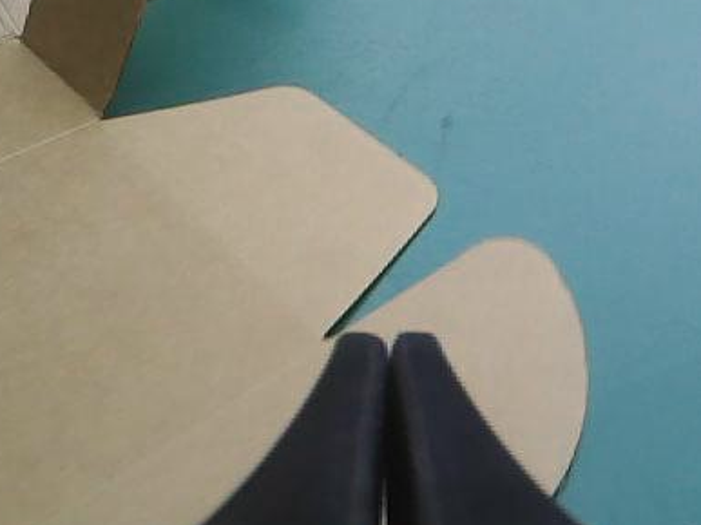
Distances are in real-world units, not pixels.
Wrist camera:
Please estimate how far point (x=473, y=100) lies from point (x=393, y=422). Just about 37.6 centimeters.
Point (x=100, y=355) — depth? Close to 33.2 centimeters.
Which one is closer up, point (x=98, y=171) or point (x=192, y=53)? Point (x=98, y=171) is nearer the lens.
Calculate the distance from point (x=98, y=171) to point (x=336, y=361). Straight line: 31.9 centimeters.
